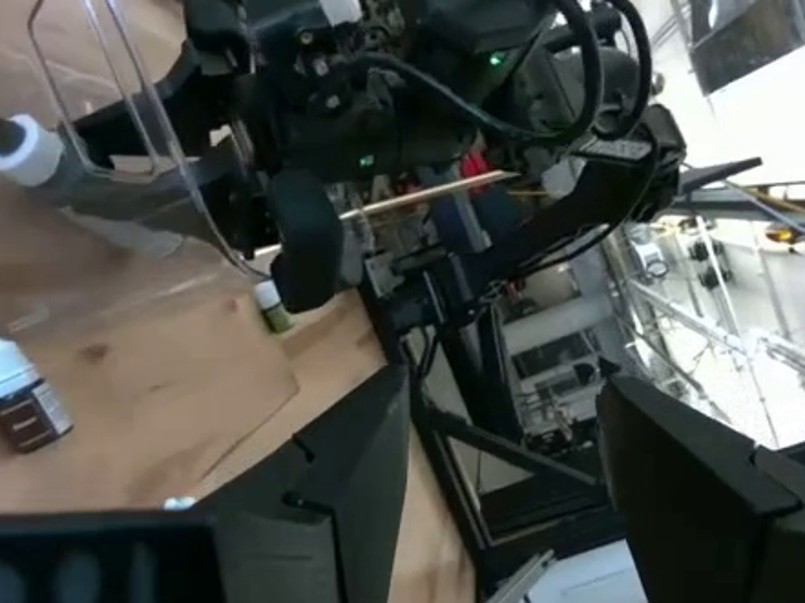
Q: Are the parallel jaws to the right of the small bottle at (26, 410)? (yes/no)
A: yes
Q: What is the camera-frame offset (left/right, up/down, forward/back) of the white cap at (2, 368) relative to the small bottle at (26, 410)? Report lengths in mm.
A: left by 6 mm, then up by 16 mm, then back by 4 mm
